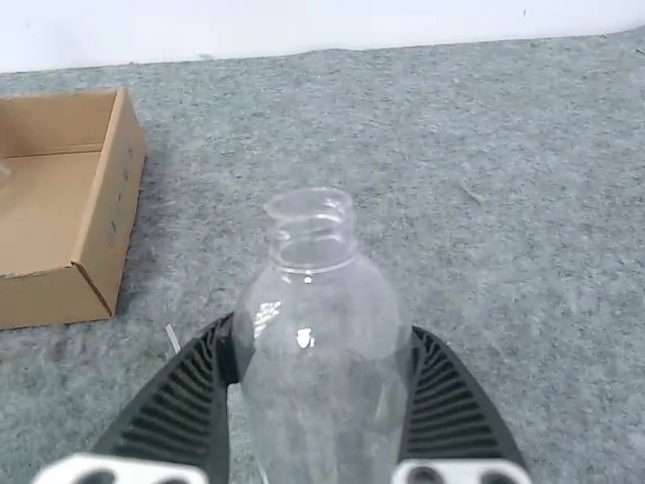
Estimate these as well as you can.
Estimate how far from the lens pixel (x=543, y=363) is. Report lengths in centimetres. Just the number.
25.1

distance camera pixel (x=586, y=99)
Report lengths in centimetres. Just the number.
43.1

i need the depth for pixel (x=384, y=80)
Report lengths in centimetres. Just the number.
45.0

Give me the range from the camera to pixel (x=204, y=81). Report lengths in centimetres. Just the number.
44.9

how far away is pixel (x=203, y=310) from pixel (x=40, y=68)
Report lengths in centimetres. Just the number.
34.7

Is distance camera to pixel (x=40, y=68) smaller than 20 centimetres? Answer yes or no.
no

